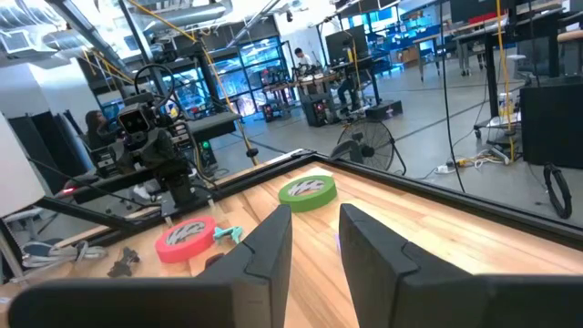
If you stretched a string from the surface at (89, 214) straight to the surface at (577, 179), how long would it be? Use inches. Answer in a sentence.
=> Measured in 3D, the distance from the surface at (89, 214) to the surface at (577, 179) is 99in.
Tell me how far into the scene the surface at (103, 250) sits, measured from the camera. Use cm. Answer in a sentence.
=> The surface at (103, 250) sits 62cm from the camera.
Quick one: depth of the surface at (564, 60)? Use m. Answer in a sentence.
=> The surface at (564, 60) lies at roughly 2.32m from the camera.
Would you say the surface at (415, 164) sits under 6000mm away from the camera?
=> Yes.
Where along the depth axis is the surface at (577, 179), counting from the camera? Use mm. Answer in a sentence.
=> The depth of the surface at (577, 179) is 1824mm.
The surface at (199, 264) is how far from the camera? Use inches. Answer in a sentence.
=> Along the camera's viewing axis, the surface at (199, 264) is 19in out.
